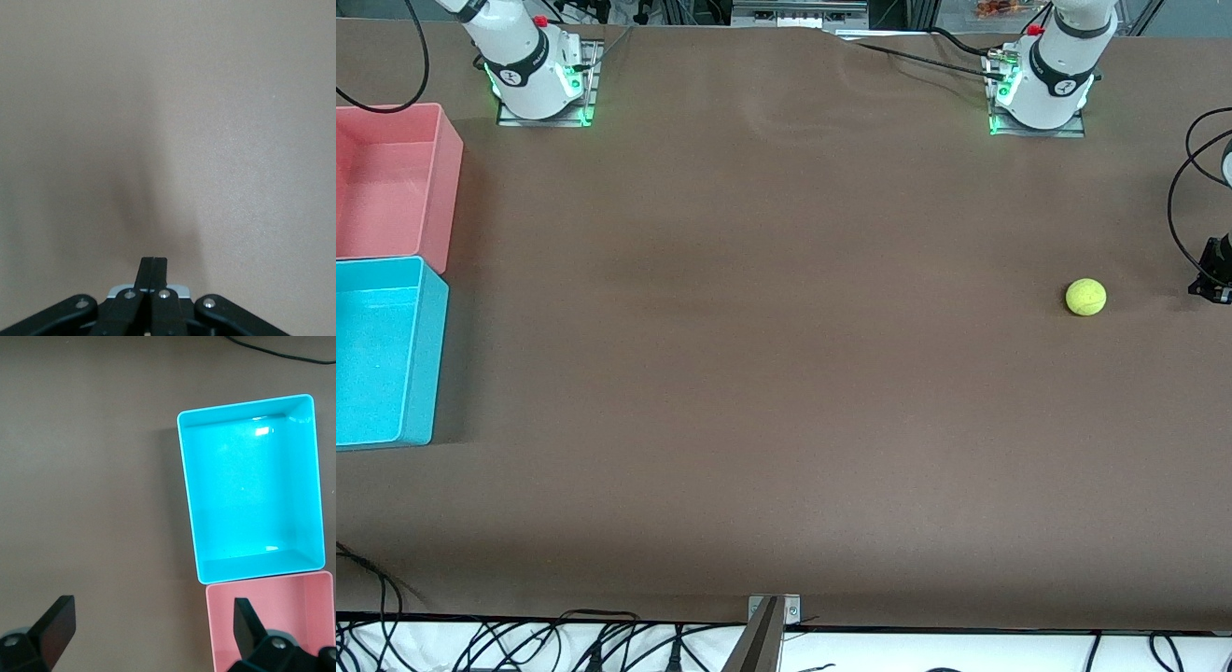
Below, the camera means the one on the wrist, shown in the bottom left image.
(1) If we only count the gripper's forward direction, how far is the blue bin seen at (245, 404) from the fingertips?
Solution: 13.0 in.
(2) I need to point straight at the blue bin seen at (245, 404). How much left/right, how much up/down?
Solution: Right: 5.5 in; up: 7.8 in.
